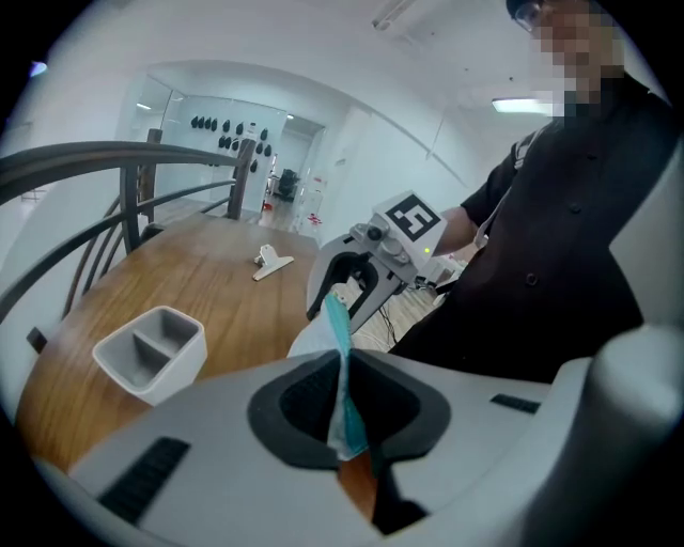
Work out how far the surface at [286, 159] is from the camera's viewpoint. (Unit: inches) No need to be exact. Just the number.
191
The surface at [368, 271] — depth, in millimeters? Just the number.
201
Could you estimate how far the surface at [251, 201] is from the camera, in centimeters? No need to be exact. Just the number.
324
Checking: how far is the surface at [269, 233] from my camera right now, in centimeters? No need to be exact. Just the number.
66
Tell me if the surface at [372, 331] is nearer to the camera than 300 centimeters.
Yes
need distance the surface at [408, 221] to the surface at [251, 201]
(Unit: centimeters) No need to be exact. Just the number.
404
